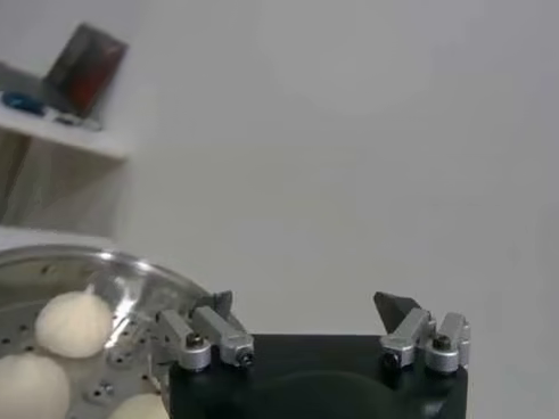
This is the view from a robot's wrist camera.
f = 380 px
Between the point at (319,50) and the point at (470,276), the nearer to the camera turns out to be the point at (470,276).
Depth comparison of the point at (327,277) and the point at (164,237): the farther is the point at (164,237).
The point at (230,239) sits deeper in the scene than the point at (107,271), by 26 centimetres.
